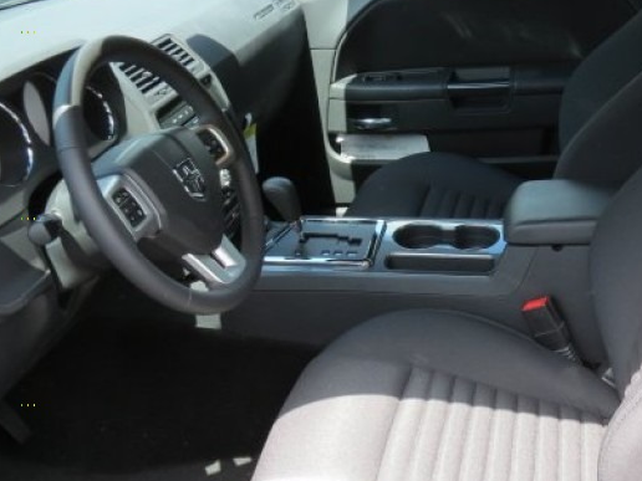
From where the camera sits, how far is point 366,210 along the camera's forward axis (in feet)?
8.40

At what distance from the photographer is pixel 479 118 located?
3155 millimetres

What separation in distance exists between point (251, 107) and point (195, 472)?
104cm

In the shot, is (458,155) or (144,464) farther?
(458,155)

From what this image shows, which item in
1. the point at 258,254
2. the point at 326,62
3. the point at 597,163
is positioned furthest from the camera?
the point at 326,62

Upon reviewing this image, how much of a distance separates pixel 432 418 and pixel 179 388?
0.83 metres

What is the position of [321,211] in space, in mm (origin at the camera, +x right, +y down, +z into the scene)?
(4, -96, 3361)

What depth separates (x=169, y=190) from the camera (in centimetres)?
162

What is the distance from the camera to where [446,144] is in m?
3.22

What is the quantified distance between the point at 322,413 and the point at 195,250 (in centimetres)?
34

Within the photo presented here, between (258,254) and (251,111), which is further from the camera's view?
(251,111)

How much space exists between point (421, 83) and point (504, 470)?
6.39 ft

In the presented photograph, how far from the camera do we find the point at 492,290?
196 cm

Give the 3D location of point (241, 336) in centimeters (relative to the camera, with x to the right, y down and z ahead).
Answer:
(-17, 20, 215)

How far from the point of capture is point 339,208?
11.0 feet

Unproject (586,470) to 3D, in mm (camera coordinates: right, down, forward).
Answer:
(399, 346, 1466)

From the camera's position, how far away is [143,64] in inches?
68.1

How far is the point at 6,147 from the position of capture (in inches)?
67.6

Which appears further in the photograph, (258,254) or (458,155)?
(458,155)

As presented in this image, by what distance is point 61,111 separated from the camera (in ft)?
4.77

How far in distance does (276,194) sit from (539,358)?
705 mm

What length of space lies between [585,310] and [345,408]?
63 cm

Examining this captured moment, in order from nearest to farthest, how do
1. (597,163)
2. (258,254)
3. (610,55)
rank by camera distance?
(258,254)
(597,163)
(610,55)
